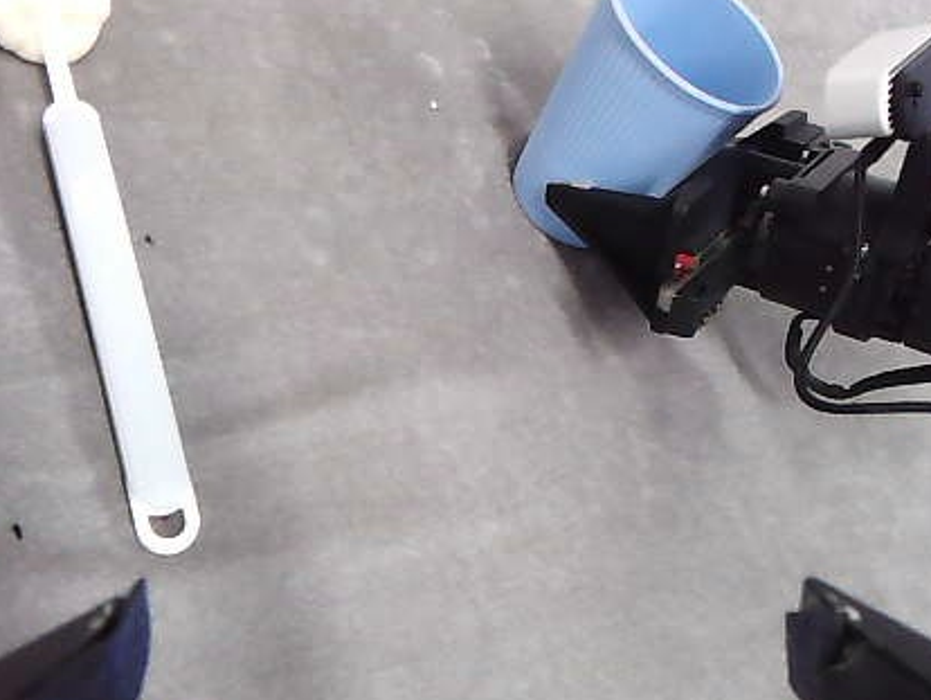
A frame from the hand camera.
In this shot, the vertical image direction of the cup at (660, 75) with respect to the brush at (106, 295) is up.
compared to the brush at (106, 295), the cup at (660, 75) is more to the right in this shot.
